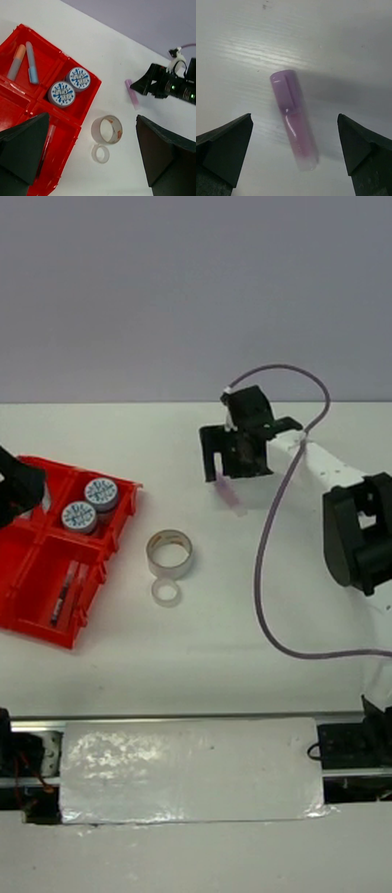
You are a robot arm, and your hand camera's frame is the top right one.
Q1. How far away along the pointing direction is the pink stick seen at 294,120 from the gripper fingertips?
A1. 0.4in

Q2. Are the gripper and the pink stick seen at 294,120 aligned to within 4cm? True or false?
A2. True

